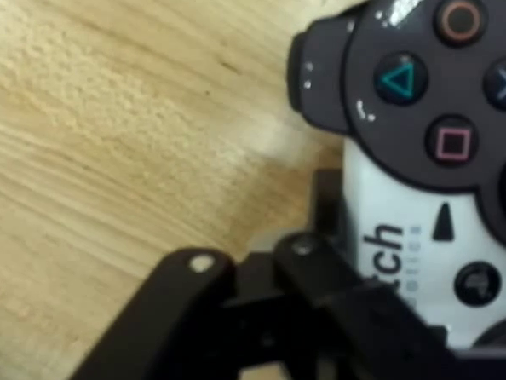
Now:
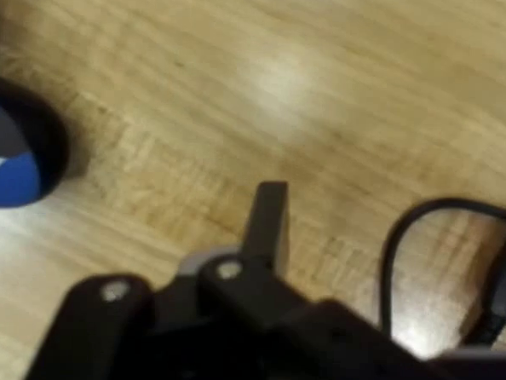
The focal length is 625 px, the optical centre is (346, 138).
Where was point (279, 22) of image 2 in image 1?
out of view
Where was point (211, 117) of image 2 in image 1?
out of view
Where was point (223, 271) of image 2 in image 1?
on the gripper
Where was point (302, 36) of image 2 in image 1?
out of view
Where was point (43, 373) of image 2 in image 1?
on the gripper
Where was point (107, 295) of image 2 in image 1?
on the gripper
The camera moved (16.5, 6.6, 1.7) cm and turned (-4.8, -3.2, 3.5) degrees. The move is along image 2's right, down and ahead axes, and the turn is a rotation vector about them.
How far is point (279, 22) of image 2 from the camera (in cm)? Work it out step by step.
In image 1: out of view, so can't triangulate
Estimated depth ≈ 17.6 cm
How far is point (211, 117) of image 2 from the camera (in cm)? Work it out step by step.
In image 1: out of view, so can't triangulate
Estimated depth ≈ 18.1 cm
